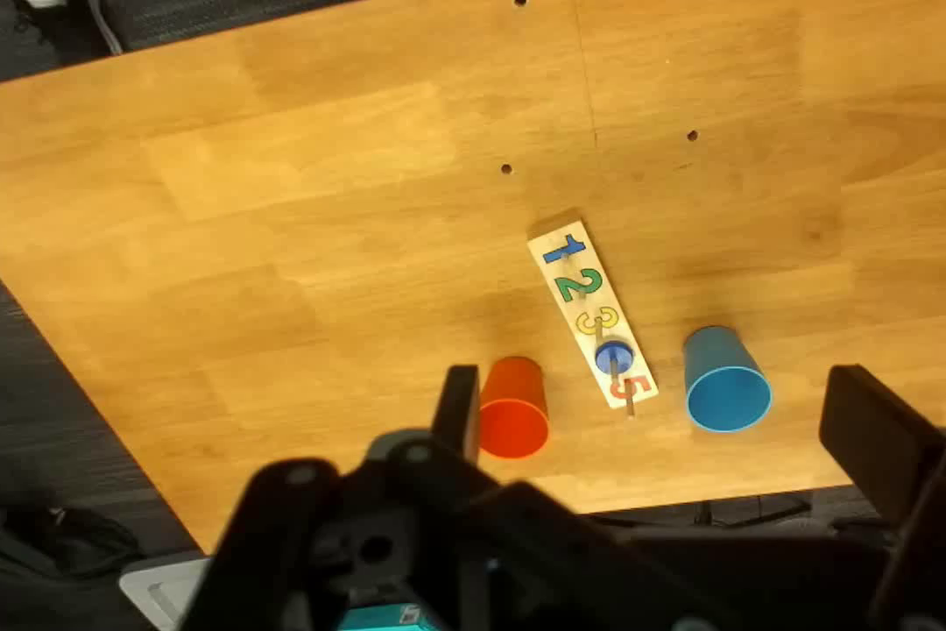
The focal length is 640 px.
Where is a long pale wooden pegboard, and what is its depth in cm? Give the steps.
Position in the image: (588, 308)
Edges: (569, 328), (619, 303)
Span in pixels = √((619 - 569)² + (328 - 303)²) = 56 px
True span ≈ 5.4 cm
Distance from the camera = focal length × true span / span in pixels = 640 × 5.4 / 56 = 61.7 cm
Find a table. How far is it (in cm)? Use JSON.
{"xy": [856, 219], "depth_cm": 56.6}
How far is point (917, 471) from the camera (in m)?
0.125
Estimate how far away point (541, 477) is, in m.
0.751
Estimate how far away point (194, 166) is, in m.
0.569
